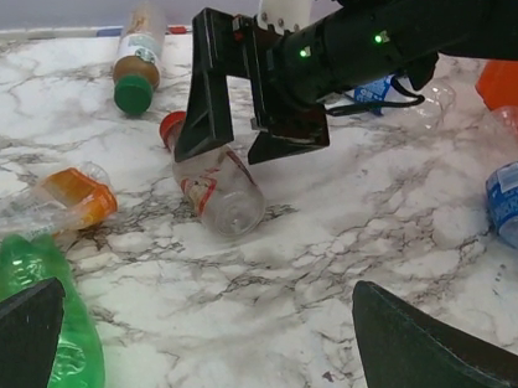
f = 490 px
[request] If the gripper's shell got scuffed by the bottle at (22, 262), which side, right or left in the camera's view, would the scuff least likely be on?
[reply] Right
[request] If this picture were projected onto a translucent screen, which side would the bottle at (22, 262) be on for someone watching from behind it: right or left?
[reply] Right
